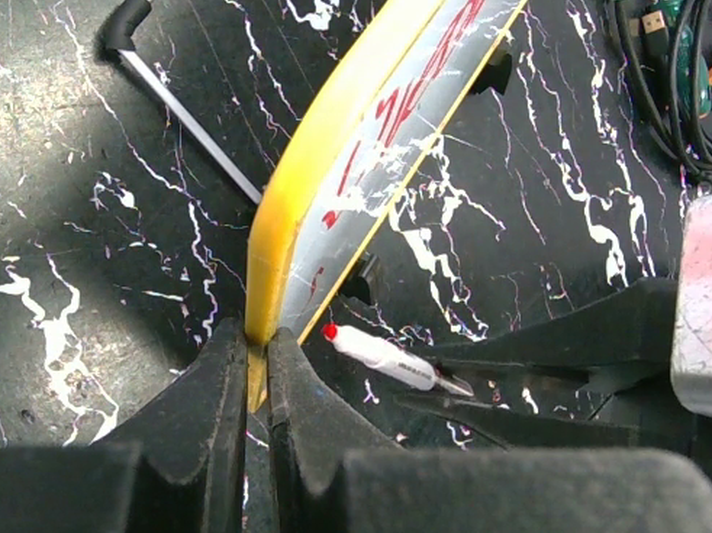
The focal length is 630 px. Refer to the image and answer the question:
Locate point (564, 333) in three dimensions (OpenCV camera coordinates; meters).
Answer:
(0.063, 0.021, 0.202)

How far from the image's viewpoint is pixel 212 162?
275 mm

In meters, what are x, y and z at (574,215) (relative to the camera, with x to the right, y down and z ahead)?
(0.142, -0.034, 0.437)

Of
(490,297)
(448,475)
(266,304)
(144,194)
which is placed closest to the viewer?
(448,475)

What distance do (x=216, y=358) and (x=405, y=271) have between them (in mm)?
243

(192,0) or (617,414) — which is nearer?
(617,414)

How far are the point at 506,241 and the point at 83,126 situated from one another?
257 mm

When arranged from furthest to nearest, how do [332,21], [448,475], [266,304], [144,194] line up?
[332,21] → [144,194] → [266,304] → [448,475]

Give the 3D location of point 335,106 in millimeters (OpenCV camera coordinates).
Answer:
(-3, -20, 80)

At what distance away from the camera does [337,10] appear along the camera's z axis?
0.314 m

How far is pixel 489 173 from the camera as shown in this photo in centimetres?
38.6

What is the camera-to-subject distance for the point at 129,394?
0.842 ft

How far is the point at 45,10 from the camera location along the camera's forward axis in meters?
0.229

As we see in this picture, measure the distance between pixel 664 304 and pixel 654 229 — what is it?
0.360 meters

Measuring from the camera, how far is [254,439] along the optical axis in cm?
29.4

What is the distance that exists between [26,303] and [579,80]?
368 mm

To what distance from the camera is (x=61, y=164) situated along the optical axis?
0.236 metres

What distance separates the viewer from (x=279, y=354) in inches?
4.57

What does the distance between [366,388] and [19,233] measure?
0.189m

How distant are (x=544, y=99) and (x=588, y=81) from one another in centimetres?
4.8

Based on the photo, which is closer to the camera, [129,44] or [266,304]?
[266,304]

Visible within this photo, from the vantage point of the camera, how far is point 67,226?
238 mm

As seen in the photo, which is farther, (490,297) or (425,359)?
(490,297)
